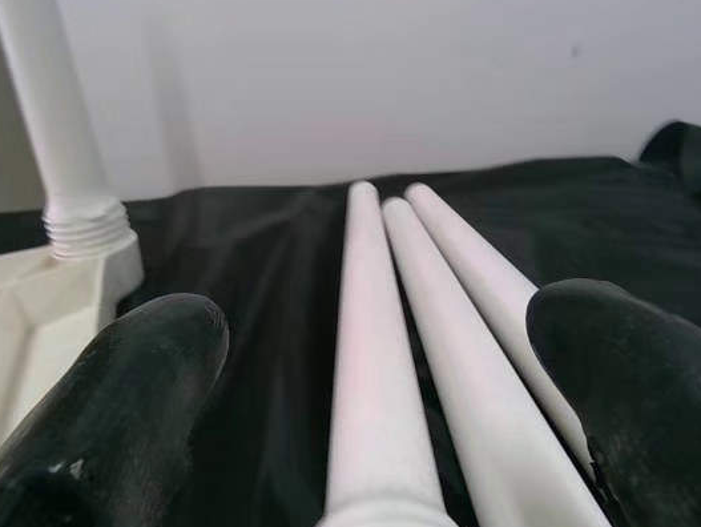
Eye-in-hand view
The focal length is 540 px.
Q: Find how much deeper the point at (x=483, y=441) is than the point at (x=596, y=385) in this image. Answer in cm.
A: approx. 9.2 centimeters
Q: Checking: how far is the point at (x=59, y=280) from my camera right now (cm)?
A: approx. 33.1 centimeters
Q: ok so the point at (x=688, y=513) and the point at (x=261, y=418), which one is further away from the camera in this shot
A: the point at (x=261, y=418)
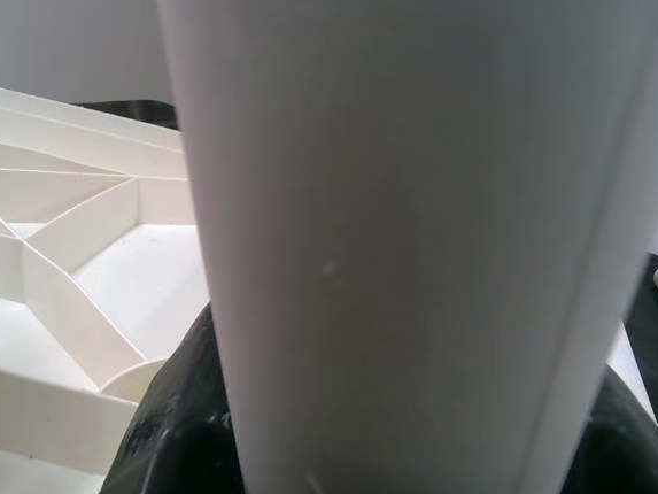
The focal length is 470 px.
Q: Checking: how far is the point at (x=231, y=84) from my camera right now (cm)?
A: approx. 4.8 centimeters
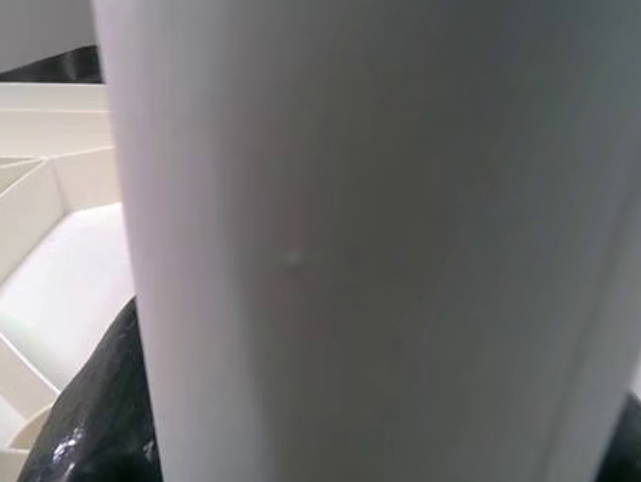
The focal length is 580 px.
Q: Checking: how far is the point at (x=617, y=263) from my camera right now (cm)?
A: approx. 9.7 centimeters
